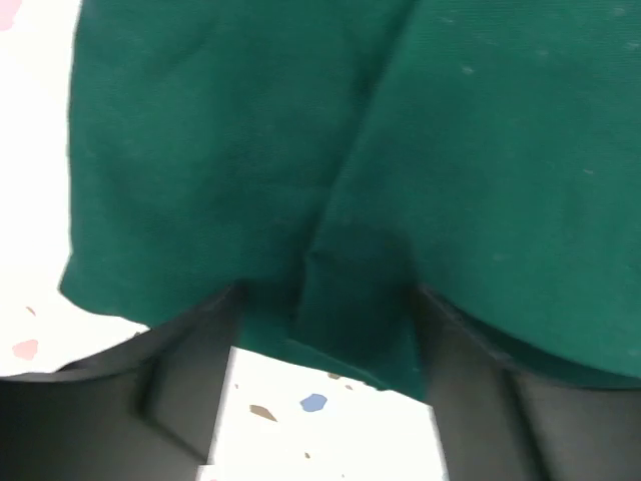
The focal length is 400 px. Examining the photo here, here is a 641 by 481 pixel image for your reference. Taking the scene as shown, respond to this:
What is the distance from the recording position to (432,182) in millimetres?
139

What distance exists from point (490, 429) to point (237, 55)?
0.414ft

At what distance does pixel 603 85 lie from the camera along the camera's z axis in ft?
0.407

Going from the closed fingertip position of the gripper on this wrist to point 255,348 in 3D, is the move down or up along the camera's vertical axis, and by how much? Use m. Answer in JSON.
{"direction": "down", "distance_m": 0.026}

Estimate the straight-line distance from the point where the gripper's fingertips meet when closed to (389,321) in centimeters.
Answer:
3.3

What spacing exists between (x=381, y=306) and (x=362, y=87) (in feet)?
0.273

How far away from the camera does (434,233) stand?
148 millimetres

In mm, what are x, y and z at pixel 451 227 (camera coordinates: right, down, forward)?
(46, -7, 146)

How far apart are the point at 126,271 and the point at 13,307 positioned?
0.098m

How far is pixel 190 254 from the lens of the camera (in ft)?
0.503

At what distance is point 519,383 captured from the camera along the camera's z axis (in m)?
0.067

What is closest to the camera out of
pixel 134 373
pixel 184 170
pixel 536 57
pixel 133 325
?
pixel 134 373

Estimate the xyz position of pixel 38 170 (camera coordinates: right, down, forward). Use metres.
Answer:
(-0.127, -0.033, 0.170)

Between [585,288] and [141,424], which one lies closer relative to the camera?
[141,424]

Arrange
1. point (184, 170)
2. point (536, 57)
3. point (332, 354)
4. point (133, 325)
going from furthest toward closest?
point (133, 325) → point (332, 354) → point (184, 170) → point (536, 57)

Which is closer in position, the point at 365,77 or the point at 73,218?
the point at 365,77

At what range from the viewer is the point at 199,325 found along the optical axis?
10.5cm

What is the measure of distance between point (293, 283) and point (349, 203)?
4.1cm

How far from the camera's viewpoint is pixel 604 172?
0.450 feet

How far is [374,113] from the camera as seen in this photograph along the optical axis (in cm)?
13.0

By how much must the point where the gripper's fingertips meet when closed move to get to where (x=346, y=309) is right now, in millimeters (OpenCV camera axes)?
(9, 8, 13)

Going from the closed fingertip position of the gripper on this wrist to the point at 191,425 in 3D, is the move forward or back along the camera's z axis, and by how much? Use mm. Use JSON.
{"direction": "back", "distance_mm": 50}

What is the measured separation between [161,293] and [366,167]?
0.094m

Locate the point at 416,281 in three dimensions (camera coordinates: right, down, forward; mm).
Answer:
(34, 13, 155)

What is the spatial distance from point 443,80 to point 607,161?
66 millimetres

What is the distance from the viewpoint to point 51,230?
0.596ft
